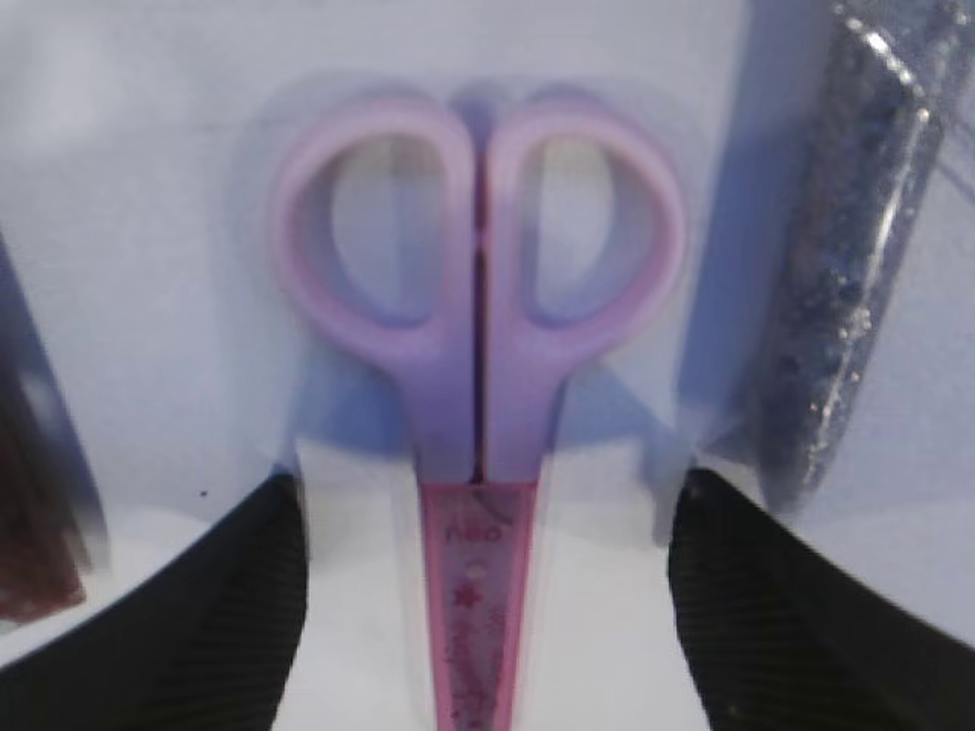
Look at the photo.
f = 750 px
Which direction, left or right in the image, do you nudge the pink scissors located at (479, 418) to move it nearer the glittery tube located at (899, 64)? right
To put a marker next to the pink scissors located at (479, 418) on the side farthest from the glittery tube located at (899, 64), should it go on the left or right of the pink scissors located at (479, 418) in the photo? left
